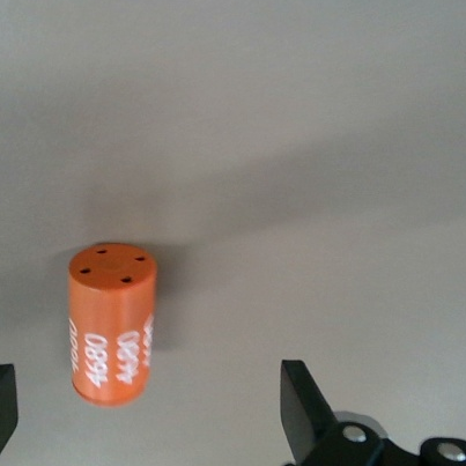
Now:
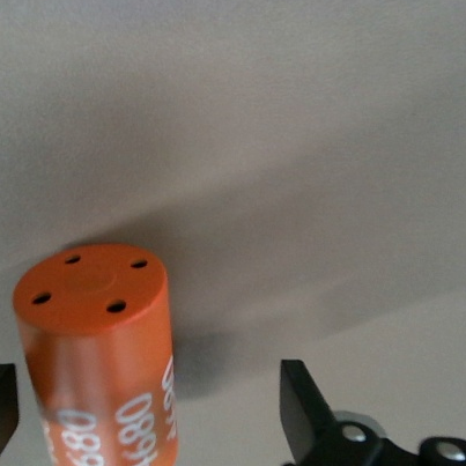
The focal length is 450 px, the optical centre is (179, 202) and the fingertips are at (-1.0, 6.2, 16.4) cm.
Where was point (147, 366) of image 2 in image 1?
[138, 316]
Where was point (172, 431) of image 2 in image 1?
[147, 361]
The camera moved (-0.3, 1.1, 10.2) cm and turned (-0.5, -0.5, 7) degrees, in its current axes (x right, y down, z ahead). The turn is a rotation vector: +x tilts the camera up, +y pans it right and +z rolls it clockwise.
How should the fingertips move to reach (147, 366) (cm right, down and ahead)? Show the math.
Match in image 1: (138, 316)
Lens distortion: small
With the camera's turn undone = (138, 316) rotated by (0.5, 0.5, -7) degrees = (156, 316)
Disparity in y = 316 − 366 = -50 px
Pixels from centre = 316 − 202 = 114 px
Depth = (focal length × move down − pixels from centre × move ahead) / disparity = (450 × 1.1 − 114 × 10.2) / (-50) = (495 − 1162.8) / (-50) = -667.8 / (-50) = 13.4 cm
Right of the camera = (x − centre x) × depth / focal length = (147 − 179) × 13.4 / 450 = -1.0 cm
Down from the camera = (y − centre y) × depth / focal length = (366 − 202) × 13.4 / 450 = 4.9 cm
Offset = (right, down, depth) − fingertips = (-1.0, 4.9, 13.4) − (-1.0, 6.2, 16.4) = (0.0, -1.3, -3.0) cm
Would the fingertips close on that exact spot? maybe
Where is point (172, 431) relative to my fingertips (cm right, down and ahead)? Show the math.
Match in image 1: (147, 361)
Lens distortion: small
With the camera's turn undone = (147, 361) rotated by (0.5, 0.5, -7) degrees = (170, 359)
Disparity in y = 359 − 431 = -72 px
Pixels from centre = 359 − 202 = 157 px
Depth = (focal length × move down − pixels from centre × move ahead) / disparity = (450 × 1.1 − 157 × 10.2) / (-72) = (495 − 1601.4) / (-72) = -1106.4 / (-72) = 15.4 cm
Right of the camera = (x − centre x) × depth / focal length = (172 − 179) × 15.4 / 450 = -0.2 cm
Down from the camera = (y − centre y) × depth / focal length = (431 − 202) × 15.4 / 450 = 7.8 cm
Offset = (right, down, depth) − fingertips = (-0.2, 7.8, 15.4) − (-1.0, 6.2, 16.4) = (0.8, 1.6, -1.0) cm
Would the fingertips close on that exact spot? maybe
